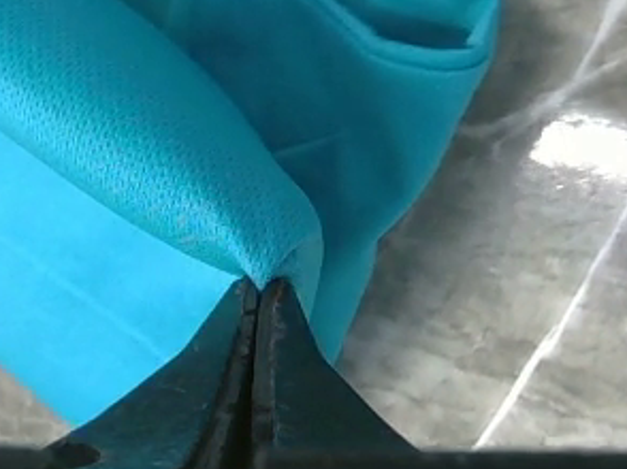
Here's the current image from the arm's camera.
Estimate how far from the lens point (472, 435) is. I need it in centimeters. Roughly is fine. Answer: About 23 centimeters from the camera.
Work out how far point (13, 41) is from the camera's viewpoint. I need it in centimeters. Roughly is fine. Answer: I'd estimate 16 centimeters.
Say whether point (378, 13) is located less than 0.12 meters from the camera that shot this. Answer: No.
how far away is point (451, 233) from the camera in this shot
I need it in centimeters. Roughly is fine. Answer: I'd say 21 centimeters.
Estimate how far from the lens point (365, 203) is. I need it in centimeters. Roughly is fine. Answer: It's 19 centimeters away.
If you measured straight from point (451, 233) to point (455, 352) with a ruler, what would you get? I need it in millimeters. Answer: roughly 35 millimeters
